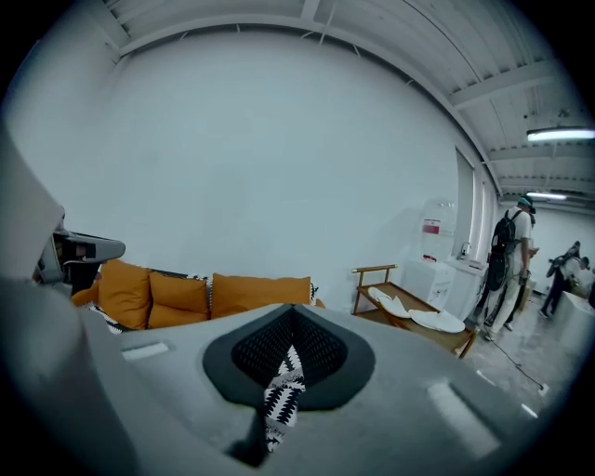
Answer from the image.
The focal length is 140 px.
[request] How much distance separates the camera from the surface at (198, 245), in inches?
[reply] The depth is 28.1 in.
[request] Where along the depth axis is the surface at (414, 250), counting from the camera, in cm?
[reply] Roughly 96.2 cm from the viewpoint.
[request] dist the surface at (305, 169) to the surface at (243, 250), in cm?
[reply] Best guess: 58.8 cm.
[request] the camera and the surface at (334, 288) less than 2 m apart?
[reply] yes
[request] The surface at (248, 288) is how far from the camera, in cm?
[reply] I'd estimate 64.8 cm.
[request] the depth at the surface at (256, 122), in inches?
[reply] Approximately 26.8 in.
